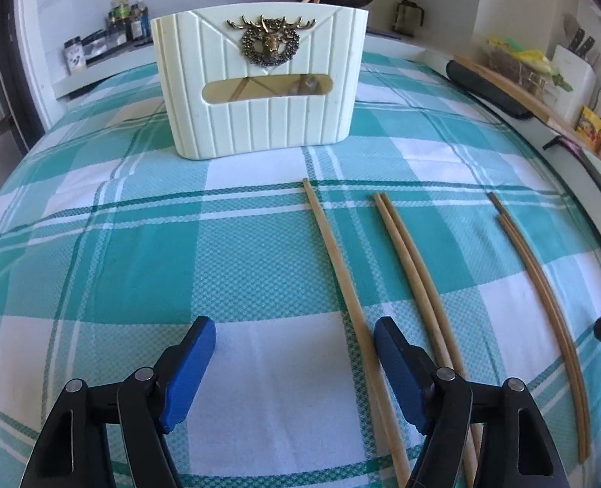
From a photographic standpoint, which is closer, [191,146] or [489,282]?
[489,282]

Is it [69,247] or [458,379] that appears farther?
[69,247]

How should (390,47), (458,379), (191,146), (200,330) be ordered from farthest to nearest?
(390,47) → (191,146) → (200,330) → (458,379)

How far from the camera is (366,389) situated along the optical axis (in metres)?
0.10

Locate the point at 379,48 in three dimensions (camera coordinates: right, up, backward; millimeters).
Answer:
(201, 488, -504)

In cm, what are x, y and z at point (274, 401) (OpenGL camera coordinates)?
(-1.1, -6.7, -9.9)

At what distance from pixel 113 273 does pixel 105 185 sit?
10.1cm

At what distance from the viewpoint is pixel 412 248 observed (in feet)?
0.49

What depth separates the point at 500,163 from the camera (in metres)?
0.24

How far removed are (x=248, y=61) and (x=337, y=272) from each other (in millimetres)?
149

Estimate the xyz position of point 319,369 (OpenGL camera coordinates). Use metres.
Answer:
(0.009, -0.056, -0.108)

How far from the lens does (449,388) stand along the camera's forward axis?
62 mm

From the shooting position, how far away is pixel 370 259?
0.481ft

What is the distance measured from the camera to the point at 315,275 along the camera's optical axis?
139 millimetres

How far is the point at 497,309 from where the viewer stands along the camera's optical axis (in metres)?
0.13

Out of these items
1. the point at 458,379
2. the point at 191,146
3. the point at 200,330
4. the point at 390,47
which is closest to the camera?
the point at 458,379

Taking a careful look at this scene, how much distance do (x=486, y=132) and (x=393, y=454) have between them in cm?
41.5

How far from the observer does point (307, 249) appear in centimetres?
15.0

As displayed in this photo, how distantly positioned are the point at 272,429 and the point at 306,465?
0.02 meters

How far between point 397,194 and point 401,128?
0.12 meters

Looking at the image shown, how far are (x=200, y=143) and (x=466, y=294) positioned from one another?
215 mm

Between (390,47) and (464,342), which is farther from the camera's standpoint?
(390,47)

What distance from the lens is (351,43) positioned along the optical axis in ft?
0.49
